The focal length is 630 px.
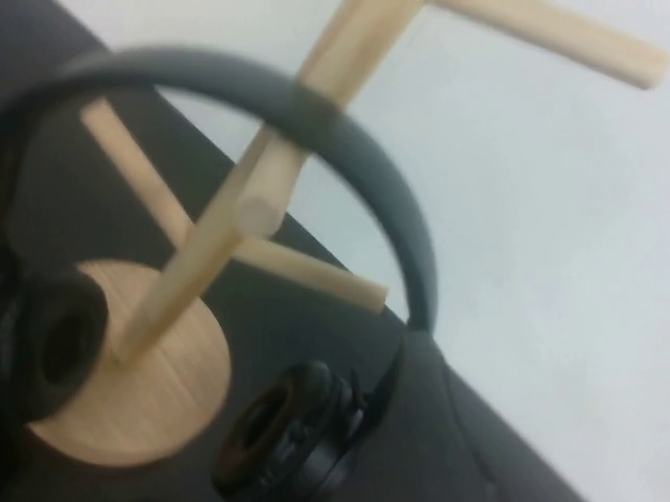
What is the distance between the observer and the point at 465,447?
7.2cm

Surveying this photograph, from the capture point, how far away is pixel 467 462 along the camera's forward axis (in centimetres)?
6.8

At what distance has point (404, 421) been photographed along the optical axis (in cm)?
8.0

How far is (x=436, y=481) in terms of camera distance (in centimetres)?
6.4

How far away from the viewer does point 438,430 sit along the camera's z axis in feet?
0.254

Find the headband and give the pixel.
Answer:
[347, 136]
